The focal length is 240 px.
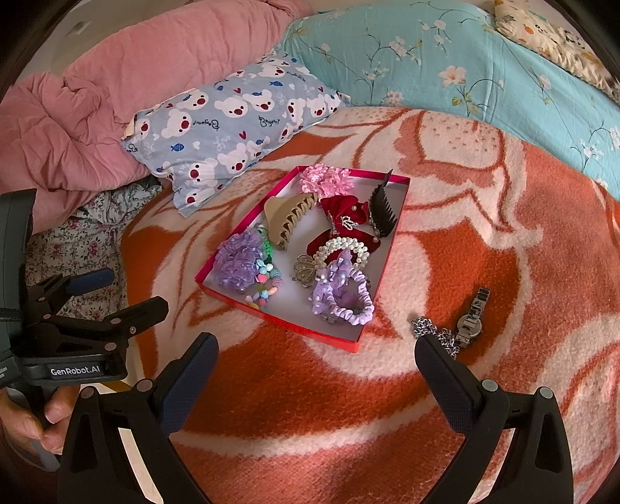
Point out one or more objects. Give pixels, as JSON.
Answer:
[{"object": "pearl hair tie", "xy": [346, 242]}]

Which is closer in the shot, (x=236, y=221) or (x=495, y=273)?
(x=495, y=273)

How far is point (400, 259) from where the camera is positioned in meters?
0.282

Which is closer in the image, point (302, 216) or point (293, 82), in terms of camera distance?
point (302, 216)

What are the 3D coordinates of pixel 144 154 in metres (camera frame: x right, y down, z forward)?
(-0.380, -0.248, 0.389)

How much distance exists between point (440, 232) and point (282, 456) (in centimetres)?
32.2

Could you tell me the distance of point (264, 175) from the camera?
47.7cm

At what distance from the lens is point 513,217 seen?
290 mm

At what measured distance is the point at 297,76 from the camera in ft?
1.606

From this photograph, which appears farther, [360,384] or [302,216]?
[302,216]

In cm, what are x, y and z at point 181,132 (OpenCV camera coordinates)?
(-28.3, -28.3, 38.9)

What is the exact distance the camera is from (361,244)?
0.274 metres

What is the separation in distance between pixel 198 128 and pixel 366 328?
49.0 cm

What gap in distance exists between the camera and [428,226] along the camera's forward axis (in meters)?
0.307

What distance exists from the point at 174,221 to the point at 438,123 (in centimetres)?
61.7

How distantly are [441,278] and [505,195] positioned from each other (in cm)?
24.8

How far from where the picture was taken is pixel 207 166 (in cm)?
43.5

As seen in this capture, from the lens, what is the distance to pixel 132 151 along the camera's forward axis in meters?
0.381
